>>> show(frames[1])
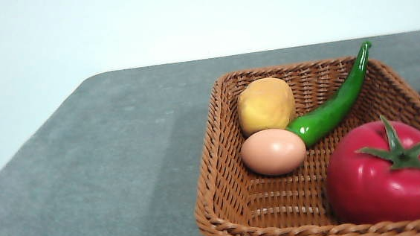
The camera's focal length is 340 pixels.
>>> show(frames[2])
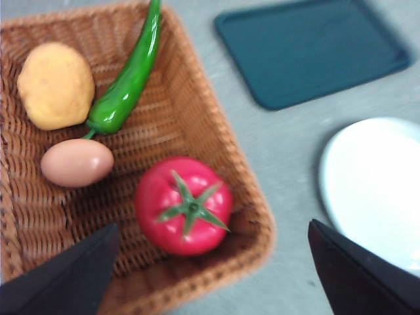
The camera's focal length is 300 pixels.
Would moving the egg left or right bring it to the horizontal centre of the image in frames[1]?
Left.

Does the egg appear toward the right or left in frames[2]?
Left.

